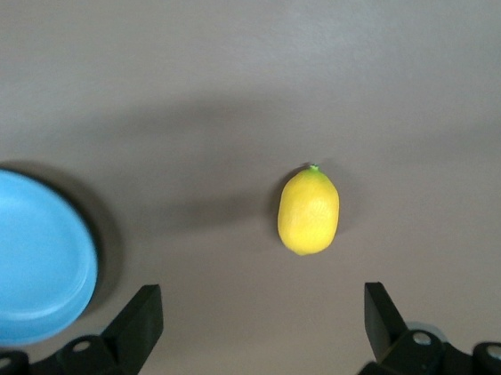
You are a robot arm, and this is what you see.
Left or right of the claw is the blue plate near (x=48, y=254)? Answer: Left.
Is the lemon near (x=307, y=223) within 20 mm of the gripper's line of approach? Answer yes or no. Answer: No.
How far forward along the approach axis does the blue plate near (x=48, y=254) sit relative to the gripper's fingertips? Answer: 210 mm.
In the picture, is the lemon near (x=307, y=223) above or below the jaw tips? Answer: Above.
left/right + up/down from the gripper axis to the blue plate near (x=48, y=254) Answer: Left by 252 mm and down by 66 mm.
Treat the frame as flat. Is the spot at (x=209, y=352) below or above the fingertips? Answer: Below.
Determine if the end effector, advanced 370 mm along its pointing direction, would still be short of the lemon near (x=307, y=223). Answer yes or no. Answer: No.
